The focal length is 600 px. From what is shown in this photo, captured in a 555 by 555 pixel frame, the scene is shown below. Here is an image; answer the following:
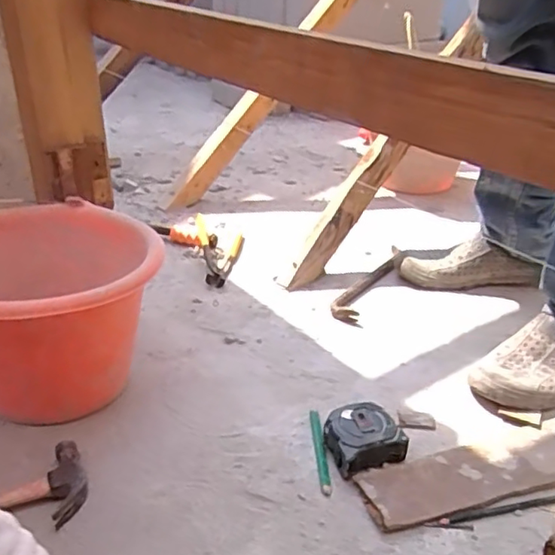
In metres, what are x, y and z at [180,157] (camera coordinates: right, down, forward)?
(-0.266, -0.326, 1.673)

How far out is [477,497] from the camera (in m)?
0.64

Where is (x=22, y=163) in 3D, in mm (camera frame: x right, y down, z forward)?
(-449, -199, 1077)

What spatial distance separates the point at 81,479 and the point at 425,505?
36.8 centimetres

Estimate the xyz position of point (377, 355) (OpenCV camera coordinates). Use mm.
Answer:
(146, 114, 875)

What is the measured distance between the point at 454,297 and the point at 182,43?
0.61 metres

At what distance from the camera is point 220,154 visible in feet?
4.37

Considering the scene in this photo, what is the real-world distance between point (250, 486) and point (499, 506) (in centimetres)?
26.9

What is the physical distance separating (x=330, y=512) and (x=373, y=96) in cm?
41.8

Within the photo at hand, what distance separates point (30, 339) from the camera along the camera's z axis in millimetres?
661

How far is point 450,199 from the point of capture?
137.2cm

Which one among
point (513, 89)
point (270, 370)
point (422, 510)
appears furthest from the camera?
point (270, 370)

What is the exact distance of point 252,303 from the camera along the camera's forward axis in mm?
995

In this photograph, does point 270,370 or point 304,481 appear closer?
point 304,481

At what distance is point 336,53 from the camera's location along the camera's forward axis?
47.0 centimetres

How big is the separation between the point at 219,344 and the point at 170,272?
0.780 ft

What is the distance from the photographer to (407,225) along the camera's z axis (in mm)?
1252

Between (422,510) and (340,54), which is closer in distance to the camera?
(340,54)

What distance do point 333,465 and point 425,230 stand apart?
0.69 metres

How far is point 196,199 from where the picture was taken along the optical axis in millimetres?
1346

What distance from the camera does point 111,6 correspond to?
768mm

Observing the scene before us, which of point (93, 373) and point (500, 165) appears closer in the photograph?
point (500, 165)

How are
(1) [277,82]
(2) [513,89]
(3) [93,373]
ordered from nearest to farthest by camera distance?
(2) [513,89] < (1) [277,82] < (3) [93,373]
